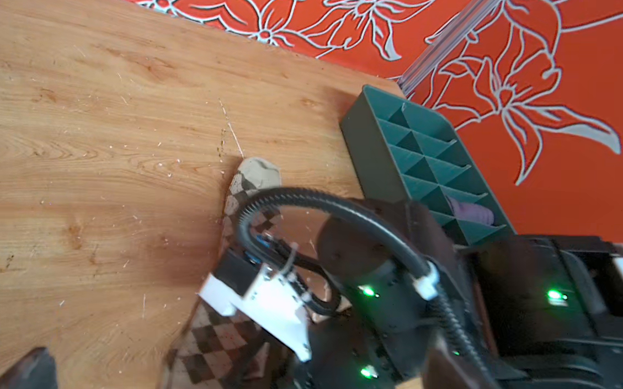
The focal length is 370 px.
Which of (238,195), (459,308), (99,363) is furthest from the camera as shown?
(238,195)

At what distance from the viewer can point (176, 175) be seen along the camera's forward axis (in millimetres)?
450

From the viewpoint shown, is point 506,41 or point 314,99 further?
point 506,41

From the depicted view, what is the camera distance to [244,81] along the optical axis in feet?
2.103

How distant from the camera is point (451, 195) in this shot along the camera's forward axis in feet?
2.320

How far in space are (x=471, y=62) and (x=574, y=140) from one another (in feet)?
0.884

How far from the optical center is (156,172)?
0.435 metres

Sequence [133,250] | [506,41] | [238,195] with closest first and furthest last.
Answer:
[133,250]
[238,195]
[506,41]

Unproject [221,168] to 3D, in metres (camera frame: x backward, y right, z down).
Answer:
(-0.503, -0.128, -0.034)

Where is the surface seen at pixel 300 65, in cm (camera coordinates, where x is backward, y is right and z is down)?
(-78.8, -2.9, -26.0)

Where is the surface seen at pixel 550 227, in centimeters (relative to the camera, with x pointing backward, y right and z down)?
(-85.1, 44.8, 5.2)

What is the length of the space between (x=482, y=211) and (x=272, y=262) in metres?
0.535

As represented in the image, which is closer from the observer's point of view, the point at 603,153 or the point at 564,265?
the point at 564,265

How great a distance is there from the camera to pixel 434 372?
3.73 inches

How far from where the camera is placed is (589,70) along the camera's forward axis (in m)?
0.801

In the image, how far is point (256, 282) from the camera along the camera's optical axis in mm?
282

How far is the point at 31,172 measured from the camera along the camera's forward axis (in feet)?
1.108

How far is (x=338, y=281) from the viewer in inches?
9.03

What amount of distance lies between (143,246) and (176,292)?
0.191 ft

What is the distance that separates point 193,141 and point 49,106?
188 millimetres

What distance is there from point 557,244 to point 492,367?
84mm

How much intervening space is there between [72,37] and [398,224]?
50.4 cm

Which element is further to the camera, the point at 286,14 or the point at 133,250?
the point at 286,14
